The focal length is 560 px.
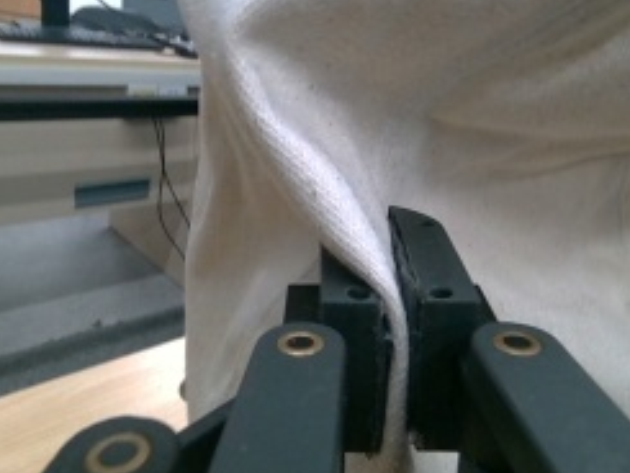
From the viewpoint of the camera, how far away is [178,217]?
1.770 meters

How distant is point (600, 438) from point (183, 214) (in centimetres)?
177.2

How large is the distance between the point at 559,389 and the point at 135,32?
1.983 meters

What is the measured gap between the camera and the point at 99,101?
46.53 inches

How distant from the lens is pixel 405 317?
3.33 inches

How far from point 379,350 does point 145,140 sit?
1560mm

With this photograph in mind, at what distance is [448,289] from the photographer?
8.3 centimetres

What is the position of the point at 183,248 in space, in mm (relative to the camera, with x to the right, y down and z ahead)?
(-427, 37, 1822)

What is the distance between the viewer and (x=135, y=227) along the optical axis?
2.020 meters

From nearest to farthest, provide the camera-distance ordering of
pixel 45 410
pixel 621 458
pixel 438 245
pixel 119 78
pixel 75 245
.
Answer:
pixel 621 458 → pixel 438 245 → pixel 45 410 → pixel 119 78 → pixel 75 245

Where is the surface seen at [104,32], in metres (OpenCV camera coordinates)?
(-0.649, -0.631, 1.695)

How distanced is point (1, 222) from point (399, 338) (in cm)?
148.6

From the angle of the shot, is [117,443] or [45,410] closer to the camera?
[117,443]

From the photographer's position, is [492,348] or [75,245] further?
[75,245]

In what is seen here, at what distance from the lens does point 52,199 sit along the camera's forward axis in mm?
1423

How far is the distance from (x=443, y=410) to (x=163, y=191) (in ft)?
5.449

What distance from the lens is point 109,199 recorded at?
1.538 m

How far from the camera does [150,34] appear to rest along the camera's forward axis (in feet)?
5.840

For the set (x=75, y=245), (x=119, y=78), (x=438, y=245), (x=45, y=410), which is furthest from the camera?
(x=75, y=245)

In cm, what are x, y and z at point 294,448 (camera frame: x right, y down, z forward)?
(-0.2, 2.0, 5.4)

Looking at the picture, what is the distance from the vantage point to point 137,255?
1.997m

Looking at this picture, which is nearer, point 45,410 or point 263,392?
point 263,392

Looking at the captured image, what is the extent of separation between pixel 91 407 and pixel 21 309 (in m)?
1.270
